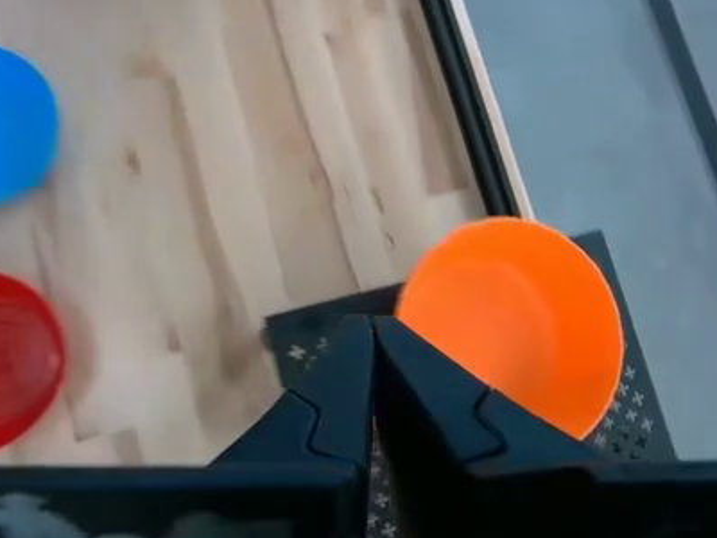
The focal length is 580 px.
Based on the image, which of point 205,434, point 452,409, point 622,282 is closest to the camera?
point 452,409

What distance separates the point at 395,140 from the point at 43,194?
28.4 centimetres

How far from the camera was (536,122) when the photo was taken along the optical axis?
1.483 metres

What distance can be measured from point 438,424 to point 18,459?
0.429m

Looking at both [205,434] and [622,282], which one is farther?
[622,282]

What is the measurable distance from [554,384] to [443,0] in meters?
0.360

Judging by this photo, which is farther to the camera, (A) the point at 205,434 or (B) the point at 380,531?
(A) the point at 205,434

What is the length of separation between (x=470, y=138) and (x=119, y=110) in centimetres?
29.1

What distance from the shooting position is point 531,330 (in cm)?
33.6

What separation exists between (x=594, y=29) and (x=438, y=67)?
1.281 metres

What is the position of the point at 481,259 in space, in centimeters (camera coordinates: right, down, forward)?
(6.7, -0.6, 32.5)

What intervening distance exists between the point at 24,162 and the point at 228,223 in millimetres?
159

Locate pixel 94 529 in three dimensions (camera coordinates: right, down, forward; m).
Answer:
(-0.016, 0.016, 0.035)

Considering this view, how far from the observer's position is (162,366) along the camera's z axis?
16.91 inches

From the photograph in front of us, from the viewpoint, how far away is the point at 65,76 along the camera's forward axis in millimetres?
445

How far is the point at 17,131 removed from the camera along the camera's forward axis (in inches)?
16.77

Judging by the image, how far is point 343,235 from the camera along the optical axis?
1.558ft

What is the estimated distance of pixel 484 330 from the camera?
0.332 m

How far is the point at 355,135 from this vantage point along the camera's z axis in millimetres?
491

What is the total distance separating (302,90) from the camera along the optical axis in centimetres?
48.6

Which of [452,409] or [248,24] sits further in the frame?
[248,24]

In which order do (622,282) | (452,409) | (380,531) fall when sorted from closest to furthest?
1. (452,409)
2. (380,531)
3. (622,282)

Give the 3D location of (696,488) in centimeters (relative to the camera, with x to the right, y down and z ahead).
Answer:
(2.1, 1.3, 3.7)
